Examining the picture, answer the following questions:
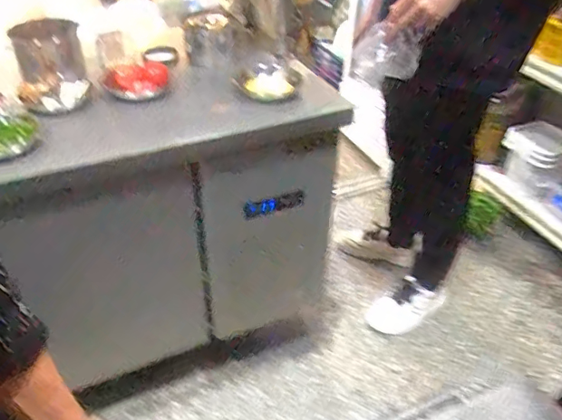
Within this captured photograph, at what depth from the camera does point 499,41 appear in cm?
85.8

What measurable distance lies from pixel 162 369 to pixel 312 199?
0.71 m

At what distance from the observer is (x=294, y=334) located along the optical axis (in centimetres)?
156.2

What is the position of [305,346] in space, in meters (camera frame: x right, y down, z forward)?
(0.074, 0.405, 1.525)

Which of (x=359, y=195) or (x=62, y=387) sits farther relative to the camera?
(x=359, y=195)

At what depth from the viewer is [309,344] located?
5.014 ft

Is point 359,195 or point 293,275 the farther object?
point 359,195

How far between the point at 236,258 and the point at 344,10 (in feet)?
5.55

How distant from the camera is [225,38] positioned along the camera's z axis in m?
1.14

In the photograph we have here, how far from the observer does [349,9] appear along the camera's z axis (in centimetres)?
235.1

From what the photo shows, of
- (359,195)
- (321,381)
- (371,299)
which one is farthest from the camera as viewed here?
(359,195)

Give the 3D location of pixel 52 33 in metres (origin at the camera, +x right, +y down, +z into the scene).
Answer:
(-0.472, -0.364, 1.061)

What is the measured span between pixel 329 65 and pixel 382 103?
0.59 m

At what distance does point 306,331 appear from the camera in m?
1.56

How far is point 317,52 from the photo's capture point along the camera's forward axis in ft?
9.05

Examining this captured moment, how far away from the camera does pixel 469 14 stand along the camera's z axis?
2.821 ft

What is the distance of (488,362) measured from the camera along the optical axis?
1.49 meters

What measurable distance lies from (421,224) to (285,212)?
0.92m

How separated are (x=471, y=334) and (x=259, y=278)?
2.564 ft

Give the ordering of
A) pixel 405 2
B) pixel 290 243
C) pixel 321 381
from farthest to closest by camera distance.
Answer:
1. pixel 321 381
2. pixel 290 243
3. pixel 405 2

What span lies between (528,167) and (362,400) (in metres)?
1.01

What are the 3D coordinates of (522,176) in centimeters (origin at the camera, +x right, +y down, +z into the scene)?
(84.5, -11.6, 179.8)

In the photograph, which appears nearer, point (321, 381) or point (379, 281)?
point (321, 381)
